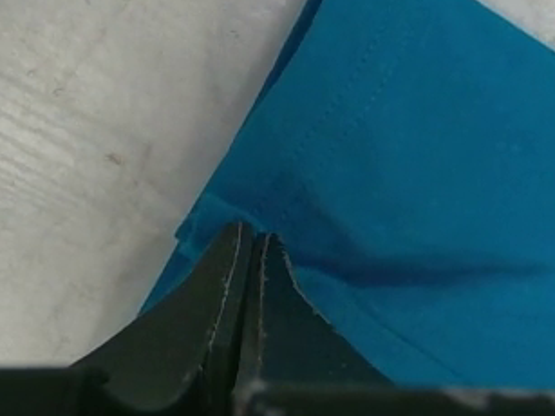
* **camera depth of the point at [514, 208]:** 19 cm
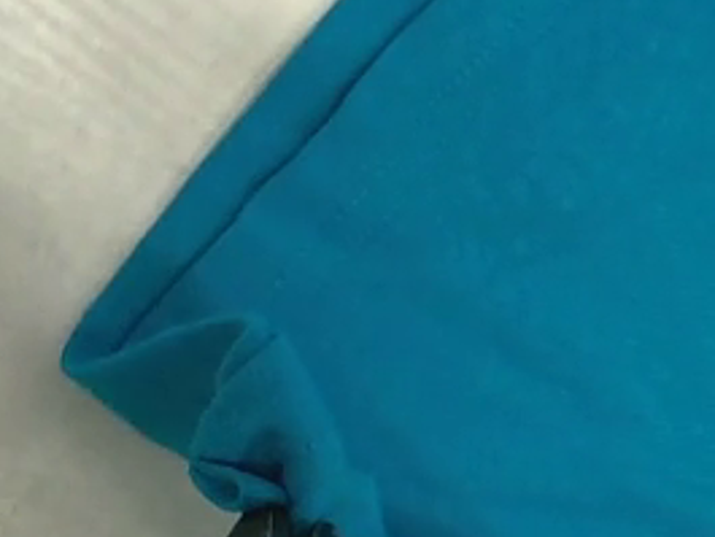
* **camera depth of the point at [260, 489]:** 16 cm
